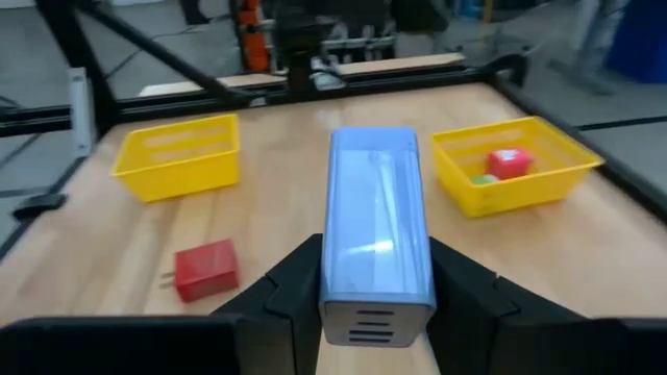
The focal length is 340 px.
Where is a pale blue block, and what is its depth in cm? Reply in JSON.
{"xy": [376, 225], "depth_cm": 8.3}
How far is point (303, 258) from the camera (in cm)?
8.4
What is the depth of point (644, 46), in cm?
240.4
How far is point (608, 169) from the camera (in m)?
0.411
